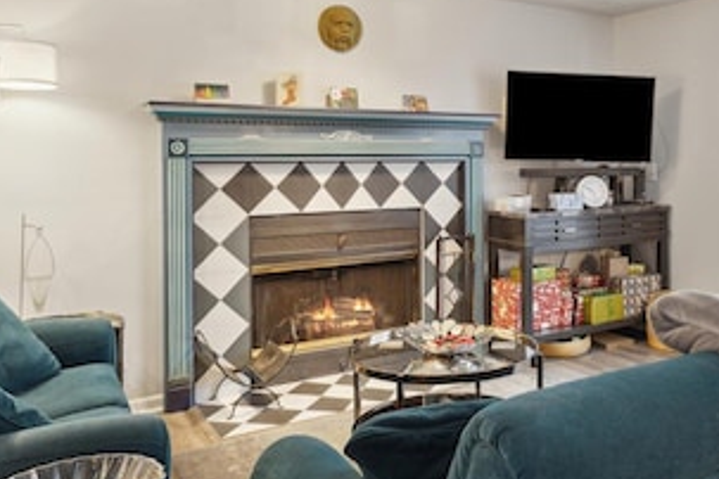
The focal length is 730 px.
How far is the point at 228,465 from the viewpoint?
3392mm

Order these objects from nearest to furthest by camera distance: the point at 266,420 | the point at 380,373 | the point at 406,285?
the point at 380,373 → the point at 266,420 → the point at 406,285

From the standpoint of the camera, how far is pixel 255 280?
4540 mm

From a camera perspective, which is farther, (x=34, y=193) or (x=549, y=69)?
(x=549, y=69)

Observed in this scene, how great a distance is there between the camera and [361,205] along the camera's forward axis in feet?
15.3

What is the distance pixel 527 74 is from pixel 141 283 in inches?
106

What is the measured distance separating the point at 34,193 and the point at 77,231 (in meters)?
0.27

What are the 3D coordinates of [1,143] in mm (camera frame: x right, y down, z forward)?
(-1665, -483, 3878)

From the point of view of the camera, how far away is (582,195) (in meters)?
4.95

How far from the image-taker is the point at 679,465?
1.10 meters

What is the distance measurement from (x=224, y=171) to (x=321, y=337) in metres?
1.21

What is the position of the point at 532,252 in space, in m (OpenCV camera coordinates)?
(1.15, 0.09, 4.72)

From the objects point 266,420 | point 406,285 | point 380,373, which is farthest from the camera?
point 406,285

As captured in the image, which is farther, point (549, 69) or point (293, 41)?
point (549, 69)

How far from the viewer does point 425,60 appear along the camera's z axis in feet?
15.8

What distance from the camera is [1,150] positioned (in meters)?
3.88

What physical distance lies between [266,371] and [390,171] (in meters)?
1.41

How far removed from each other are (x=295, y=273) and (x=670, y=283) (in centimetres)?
268

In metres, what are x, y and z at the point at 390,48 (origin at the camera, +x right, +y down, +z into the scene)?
(0.21, -1.25, 4.69)

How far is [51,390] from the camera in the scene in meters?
2.86

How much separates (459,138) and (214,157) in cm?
159

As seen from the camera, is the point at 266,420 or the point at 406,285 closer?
the point at 266,420

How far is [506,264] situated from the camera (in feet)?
16.8
